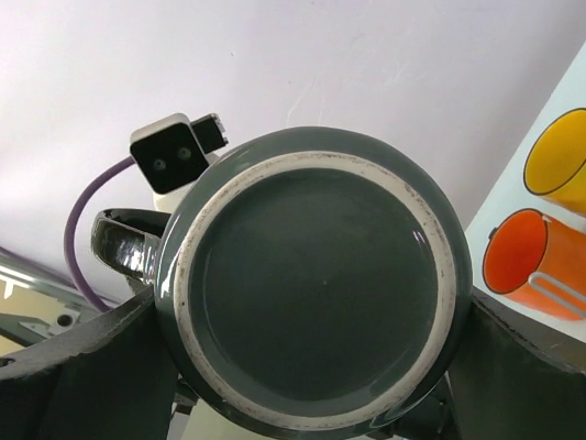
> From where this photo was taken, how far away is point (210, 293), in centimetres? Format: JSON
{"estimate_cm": 10.9}
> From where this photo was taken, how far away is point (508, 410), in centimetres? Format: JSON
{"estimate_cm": 8.5}
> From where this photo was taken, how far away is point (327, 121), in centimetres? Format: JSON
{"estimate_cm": 69.8}
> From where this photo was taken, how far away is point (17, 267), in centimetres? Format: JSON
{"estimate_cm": 81.9}
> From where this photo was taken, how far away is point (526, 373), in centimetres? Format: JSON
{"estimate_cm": 7.8}
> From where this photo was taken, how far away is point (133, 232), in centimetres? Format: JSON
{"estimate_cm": 25.1}
